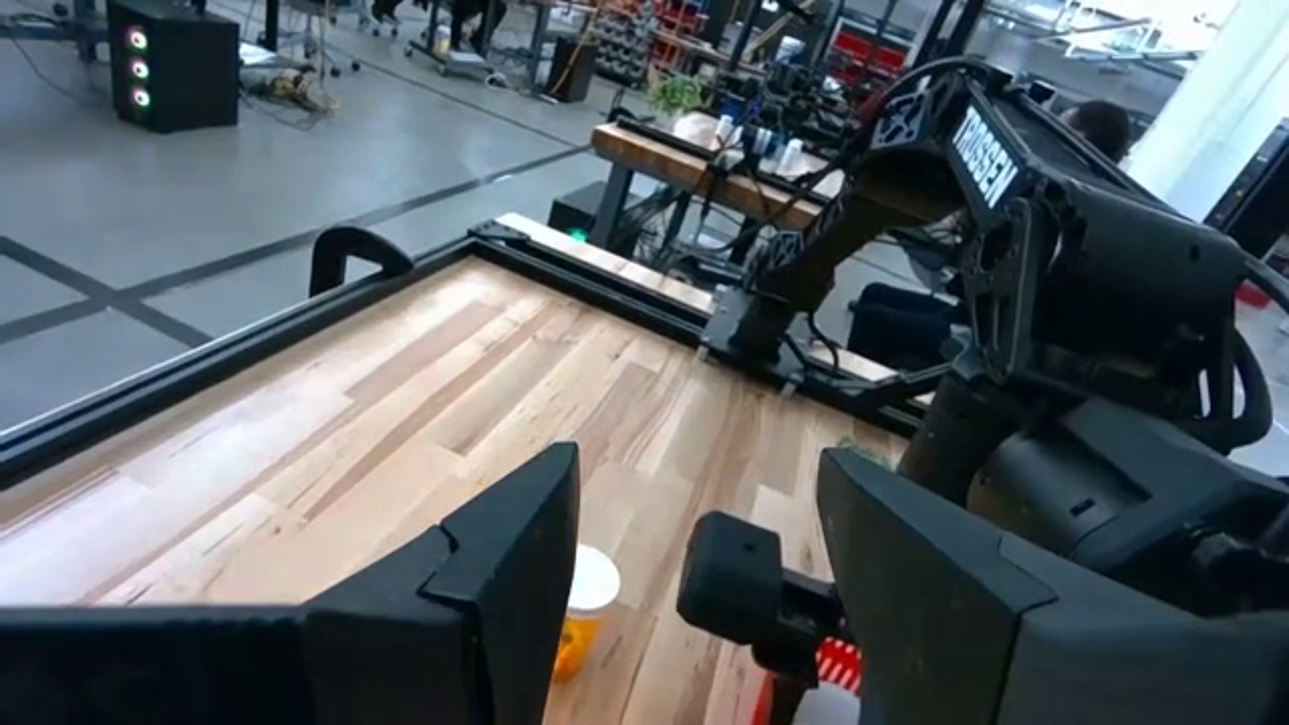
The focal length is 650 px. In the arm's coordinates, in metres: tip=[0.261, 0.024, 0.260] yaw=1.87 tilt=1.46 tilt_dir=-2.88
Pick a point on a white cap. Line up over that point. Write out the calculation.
White cap: at (597, 581)
Going straight down, the gripper lands: below the picture
Gap right in the picture ≈ 0.021 m
Gap up in the picture ≈ 0.173 m
Picture right, in the arm's axes = (cos(yaw), sin(yaw)) = (cos(1.87), sin(1.87)) = (-0.295, 0.956)
Picture up, in the arm's axes = (-sin(yaw), cos(yaw)) = (-0.956, -0.295)
Move = gap right × picture right + gap up × picture up = 0.021 × (-0.295, 0.956) + 0.173 × (-0.956, -0.295) = (-0.172, -0.031) m
Goal = tip + move = (0.261, 0.024) + (-0.172, -0.031) = (0.089, -0.007) m
Length of the move = √((-0.172)² + (-0.031)²) = 0.175 m
Lined up to begin with (within 0.02 m)? 0.175 ≥ 0.02, so no
